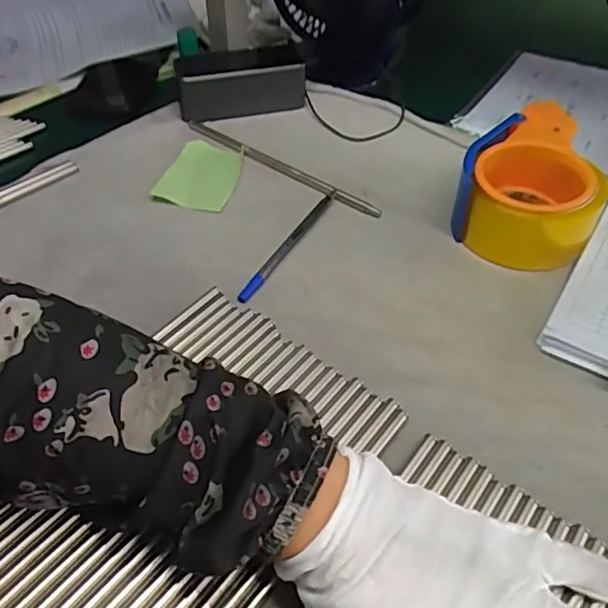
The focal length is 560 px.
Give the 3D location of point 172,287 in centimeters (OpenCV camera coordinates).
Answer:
(-9.5, -1.2, 39.7)

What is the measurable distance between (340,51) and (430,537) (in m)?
0.53

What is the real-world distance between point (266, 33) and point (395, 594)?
0.69m

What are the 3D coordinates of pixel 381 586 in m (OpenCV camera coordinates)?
(0.029, 0.110, 0.228)

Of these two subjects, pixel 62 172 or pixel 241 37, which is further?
pixel 241 37

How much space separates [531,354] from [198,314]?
217 mm

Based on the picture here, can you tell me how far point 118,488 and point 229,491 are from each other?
0.04 meters

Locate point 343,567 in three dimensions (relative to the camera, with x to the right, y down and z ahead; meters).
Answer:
(0.015, 0.104, 0.228)

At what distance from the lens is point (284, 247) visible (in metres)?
0.43

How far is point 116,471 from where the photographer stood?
0.22m

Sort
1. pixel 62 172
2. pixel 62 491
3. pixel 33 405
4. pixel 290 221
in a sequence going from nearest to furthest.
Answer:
pixel 33 405 < pixel 62 491 < pixel 290 221 < pixel 62 172

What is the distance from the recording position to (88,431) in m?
0.21

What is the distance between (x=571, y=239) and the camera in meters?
0.42

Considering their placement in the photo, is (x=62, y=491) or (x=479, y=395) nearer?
(x=62, y=491)

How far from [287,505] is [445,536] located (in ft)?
0.25

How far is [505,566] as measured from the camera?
252mm

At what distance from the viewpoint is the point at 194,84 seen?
1.832 ft

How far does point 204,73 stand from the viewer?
0.57 metres

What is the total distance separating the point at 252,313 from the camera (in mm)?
385

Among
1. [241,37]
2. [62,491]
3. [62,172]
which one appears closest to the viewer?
[62,491]

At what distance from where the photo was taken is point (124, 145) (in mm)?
538

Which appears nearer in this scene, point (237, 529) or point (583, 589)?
point (237, 529)

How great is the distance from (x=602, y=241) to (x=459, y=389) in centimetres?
17.8
